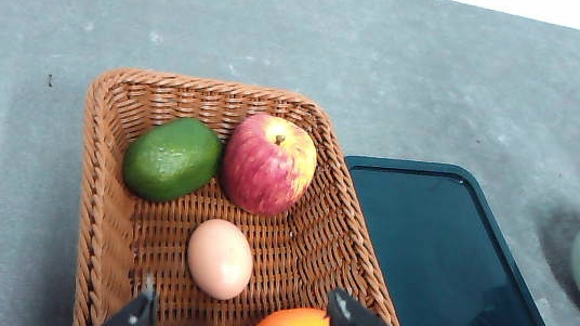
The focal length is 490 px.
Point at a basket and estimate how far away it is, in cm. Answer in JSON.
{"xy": [312, 249], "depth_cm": 37.9}
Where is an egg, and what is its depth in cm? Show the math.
Location: (220, 258)
Endpoints: (219, 219), (219, 299)
Span in pixels = 299 − 219 = 80 px
True span ≈ 5.7 cm
Distance = focal length × true span ÷ span in pixels = 490 × 5.7 ÷ 80 = 34.9 cm
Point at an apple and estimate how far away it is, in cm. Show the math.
Location: (268, 166)
Endpoints: (252, 213), (283, 119)
Span in pixels = √((283 − 252)² + (213 − 119)²) = 99 px
True span ≈ 7.6 cm
Distance = focal length × true span ÷ span in pixels = 490 × 7.6 ÷ 99 = 37.6 cm
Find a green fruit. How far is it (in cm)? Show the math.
Location: (172, 160)
Endpoints: (124, 180), (219, 140)
Span in pixels = √((219 − 124)² + (180 − 140)²) = 103 px
True span ≈ 7.6 cm
Distance = focal length × true span ÷ span in pixels = 490 × 7.6 ÷ 103 = 36.2 cm
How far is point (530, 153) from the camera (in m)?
0.594
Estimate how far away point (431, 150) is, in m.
0.540
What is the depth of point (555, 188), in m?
0.567
